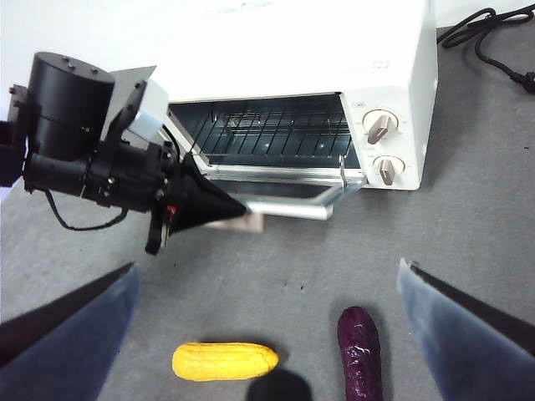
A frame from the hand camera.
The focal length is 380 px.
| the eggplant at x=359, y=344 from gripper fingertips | 303 millimeters |
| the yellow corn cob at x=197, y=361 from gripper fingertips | 362 millimeters |
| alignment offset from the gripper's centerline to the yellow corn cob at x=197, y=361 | left 89 millimeters / down 266 millimeters |
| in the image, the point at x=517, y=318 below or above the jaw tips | below |
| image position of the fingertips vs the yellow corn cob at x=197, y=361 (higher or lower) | higher |
